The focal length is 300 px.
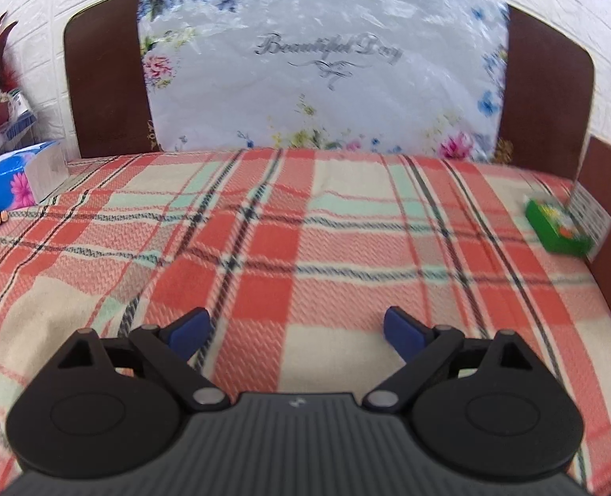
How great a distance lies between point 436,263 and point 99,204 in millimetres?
292

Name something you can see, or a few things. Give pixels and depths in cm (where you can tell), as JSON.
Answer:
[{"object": "blue tissue pack", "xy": [19, 178]}, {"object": "brown headboard", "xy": [102, 90], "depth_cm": 30.4}, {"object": "plaid cloth", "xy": [304, 233], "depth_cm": 20.1}, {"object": "floral plastic sheet", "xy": [324, 75], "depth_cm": 29.9}]

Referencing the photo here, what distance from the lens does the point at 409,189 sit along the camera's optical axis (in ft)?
0.841

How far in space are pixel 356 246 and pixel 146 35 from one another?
36.6cm

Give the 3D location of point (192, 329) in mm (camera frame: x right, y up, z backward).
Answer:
(-43, -31, -105)

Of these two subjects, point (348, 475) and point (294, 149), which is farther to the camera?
point (294, 149)

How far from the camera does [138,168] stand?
0.295 m

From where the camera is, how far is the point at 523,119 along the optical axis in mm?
300

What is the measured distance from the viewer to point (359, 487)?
0.124ft

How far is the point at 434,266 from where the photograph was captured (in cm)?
17.9

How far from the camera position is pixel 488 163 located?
343 mm

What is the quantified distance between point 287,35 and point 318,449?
359 mm

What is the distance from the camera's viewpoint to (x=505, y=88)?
28.1 centimetres

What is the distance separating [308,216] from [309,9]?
0.812ft

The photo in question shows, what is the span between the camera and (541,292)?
15.9cm

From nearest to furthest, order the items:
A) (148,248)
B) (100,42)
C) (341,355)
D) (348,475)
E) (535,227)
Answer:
(348,475), (341,355), (148,248), (535,227), (100,42)

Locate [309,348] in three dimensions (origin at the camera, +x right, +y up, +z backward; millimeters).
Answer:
(2, -48, -135)

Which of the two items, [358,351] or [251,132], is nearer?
[358,351]
